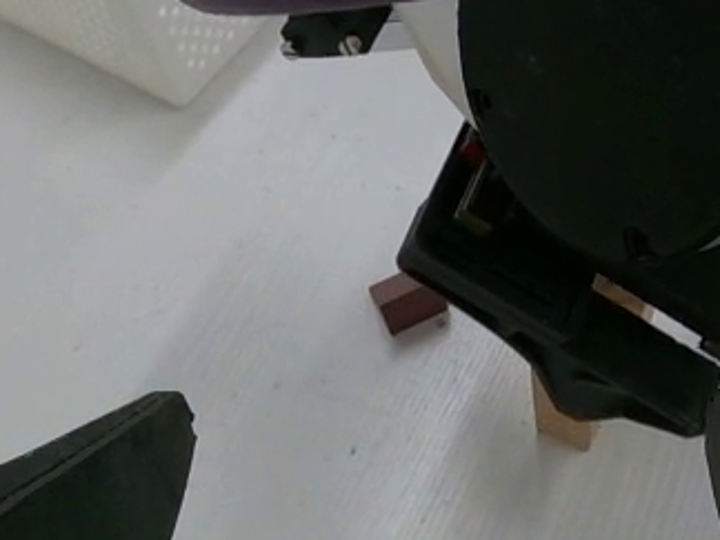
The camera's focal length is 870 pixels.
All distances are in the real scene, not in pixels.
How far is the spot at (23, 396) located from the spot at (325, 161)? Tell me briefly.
Estimated: 18 cm.
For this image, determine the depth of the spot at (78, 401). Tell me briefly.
About 41 cm.
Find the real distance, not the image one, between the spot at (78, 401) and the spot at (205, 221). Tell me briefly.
That's roughly 11 cm.
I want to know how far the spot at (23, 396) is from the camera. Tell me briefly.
Its depth is about 42 cm.
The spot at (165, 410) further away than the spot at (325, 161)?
no
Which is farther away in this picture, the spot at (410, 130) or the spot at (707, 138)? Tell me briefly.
The spot at (410, 130) is further.
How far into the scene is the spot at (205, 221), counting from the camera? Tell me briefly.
I'd estimate 45 cm.
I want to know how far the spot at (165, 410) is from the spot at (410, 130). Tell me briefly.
Roughly 33 cm.
